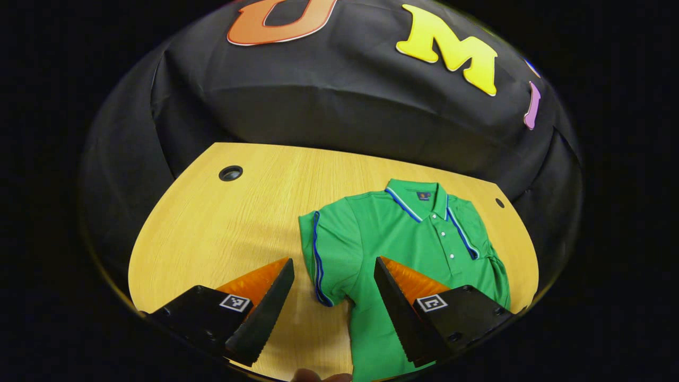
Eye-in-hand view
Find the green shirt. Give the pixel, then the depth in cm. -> column 403, row 239, 24.9 cm
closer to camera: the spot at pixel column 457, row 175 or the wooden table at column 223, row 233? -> wooden table at column 223, row 233
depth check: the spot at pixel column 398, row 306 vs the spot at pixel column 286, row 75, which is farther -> spot at pixel column 286, row 75
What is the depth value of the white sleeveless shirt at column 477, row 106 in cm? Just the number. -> Not in frame.
